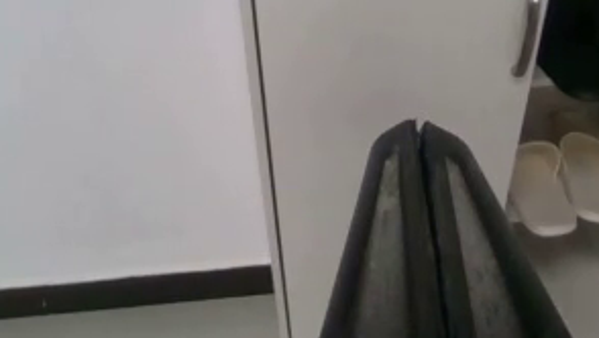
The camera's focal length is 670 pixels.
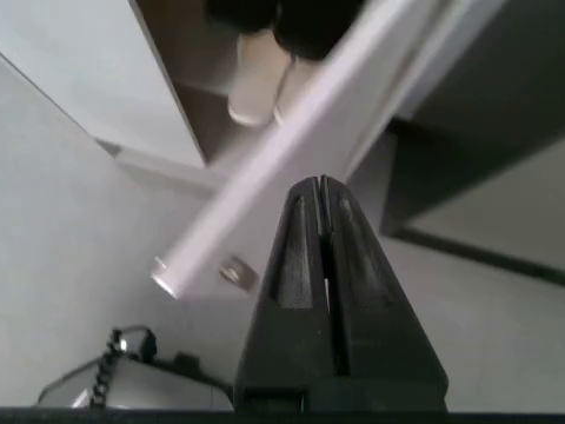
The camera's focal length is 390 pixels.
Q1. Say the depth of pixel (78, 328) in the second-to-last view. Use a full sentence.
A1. Pixel (78, 328) in the second-to-last view has a depth from the camera of 1158 mm.

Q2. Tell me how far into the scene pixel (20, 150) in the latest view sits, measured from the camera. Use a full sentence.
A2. Pixel (20, 150) in the latest view lies at roughly 979 mm from the camera.

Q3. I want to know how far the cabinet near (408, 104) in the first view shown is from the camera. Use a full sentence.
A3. The estimated depth of the cabinet near (408, 104) in the first view shown from the camera is 598 mm.

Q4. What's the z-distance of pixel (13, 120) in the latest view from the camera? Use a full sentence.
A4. From where the picture was taken, pixel (13, 120) in the latest view is about 992 mm away.

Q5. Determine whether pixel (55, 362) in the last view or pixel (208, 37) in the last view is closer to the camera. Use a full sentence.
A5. Weighing pixel (55, 362) in the last view against pixel (208, 37) in the last view for camera distance, the nearer is pixel (208, 37) in the last view.

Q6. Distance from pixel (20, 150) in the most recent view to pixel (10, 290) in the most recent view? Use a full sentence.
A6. The 3D distance between pixel (10, 290) in the most recent view and pixel (20, 150) in the most recent view comes to 350 mm.

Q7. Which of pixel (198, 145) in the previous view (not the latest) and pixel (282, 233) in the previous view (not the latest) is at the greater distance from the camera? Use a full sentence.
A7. Between pixel (198, 145) in the previous view (not the latest) and pixel (282, 233) in the previous view (not the latest), the more distant from the lens is pixel (198, 145) in the previous view (not the latest).

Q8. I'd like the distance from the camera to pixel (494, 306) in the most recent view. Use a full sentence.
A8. The camera sees pixel (494, 306) in the most recent view at a depth of 1007 mm.

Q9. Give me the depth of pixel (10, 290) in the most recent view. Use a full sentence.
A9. The distance between the camera and pixel (10, 290) in the most recent view comes out to 937 mm.

